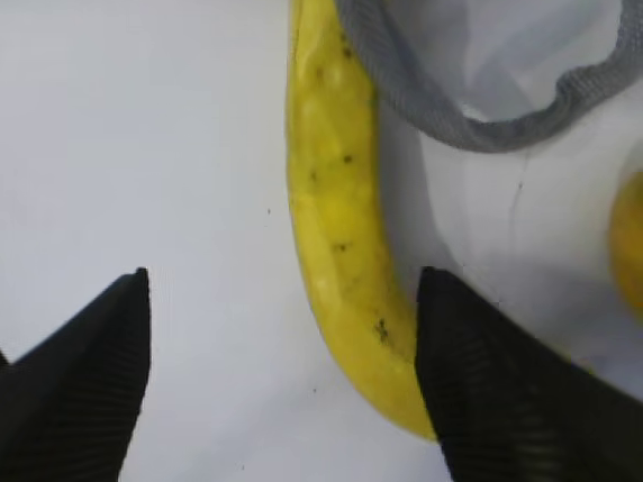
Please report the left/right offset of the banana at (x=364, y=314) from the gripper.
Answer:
Right: 1.1 inches
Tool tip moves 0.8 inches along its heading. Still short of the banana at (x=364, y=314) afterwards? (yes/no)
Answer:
Yes
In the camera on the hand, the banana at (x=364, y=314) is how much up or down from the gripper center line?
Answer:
Down: 1.4 inches
